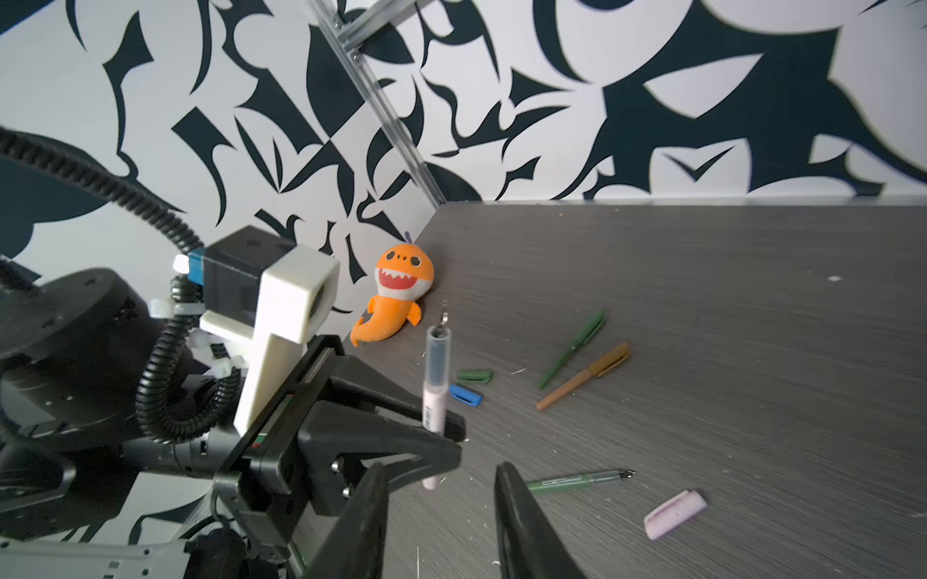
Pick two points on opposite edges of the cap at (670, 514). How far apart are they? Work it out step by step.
Physical size ≈ 6.0 cm
Opposite edges: (645, 531), (701, 495)
Apparent size = √((701 - 645)² + (531 - 495)²) = 67 px
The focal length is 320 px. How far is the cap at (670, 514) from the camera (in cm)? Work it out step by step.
Distance = focal length × physical size / apparent size = 320 × 6.0 / 67 = 28.7 cm
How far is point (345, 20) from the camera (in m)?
0.659
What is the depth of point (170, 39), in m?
0.526
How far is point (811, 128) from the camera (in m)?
0.387
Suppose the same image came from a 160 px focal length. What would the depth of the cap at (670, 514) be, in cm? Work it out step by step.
Distance = focal length × physical size / apparent size = 160 × 6.0 / 67 = 14.3 cm
